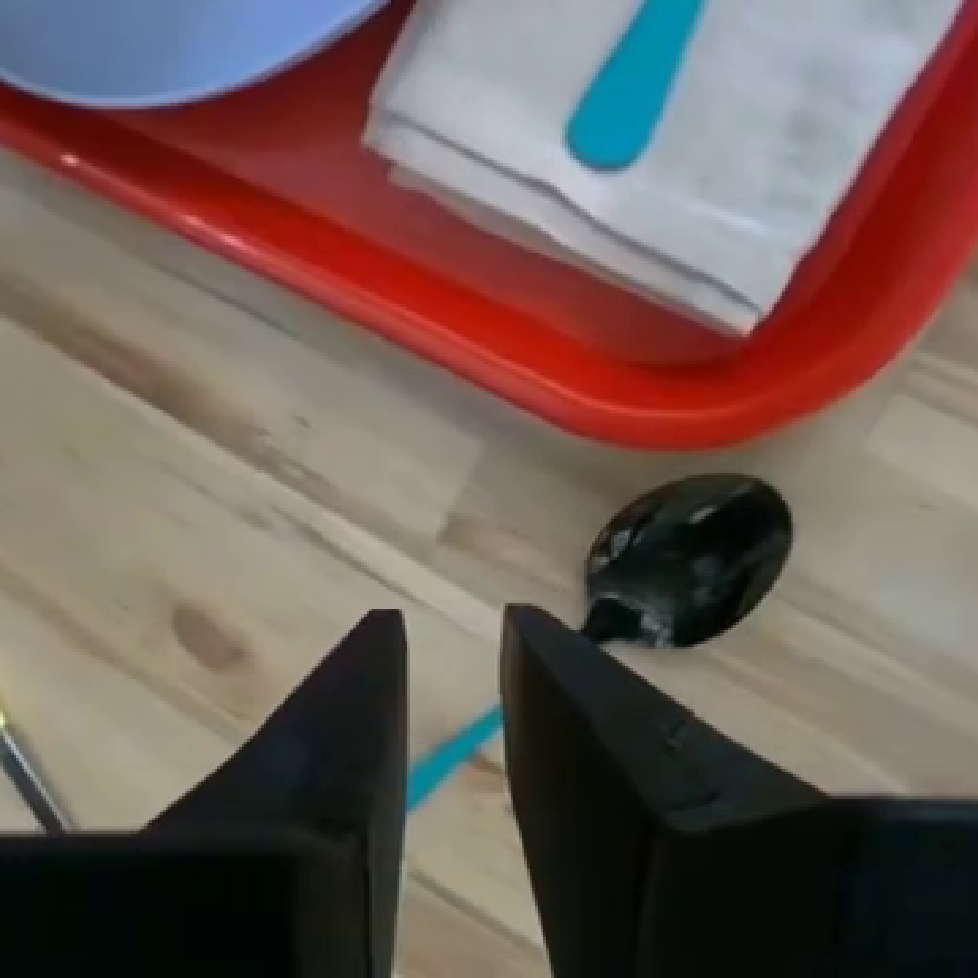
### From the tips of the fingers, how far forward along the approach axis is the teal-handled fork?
The teal-handled fork is 15.2 cm ahead.

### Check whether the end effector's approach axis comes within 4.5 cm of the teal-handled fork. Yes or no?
no

